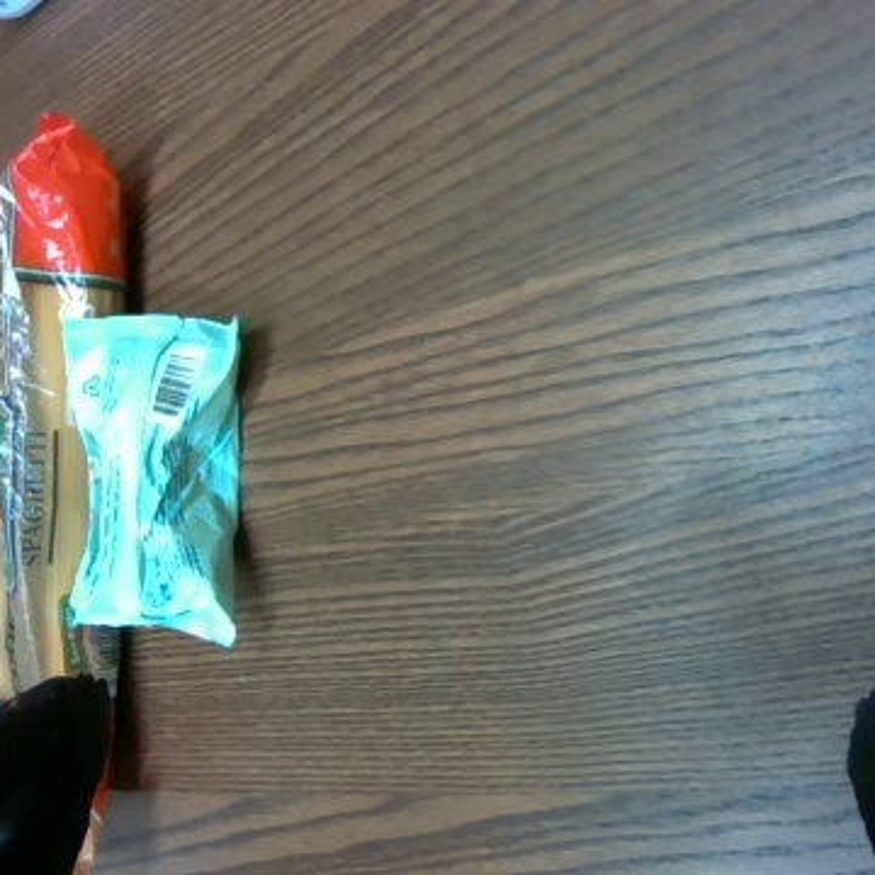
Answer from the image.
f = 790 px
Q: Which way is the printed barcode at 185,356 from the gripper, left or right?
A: Left
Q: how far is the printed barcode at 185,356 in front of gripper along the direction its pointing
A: 21.0 centimetres
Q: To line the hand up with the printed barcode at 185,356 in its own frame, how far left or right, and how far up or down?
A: 11.2 centimetres left and 2.6 centimetres down
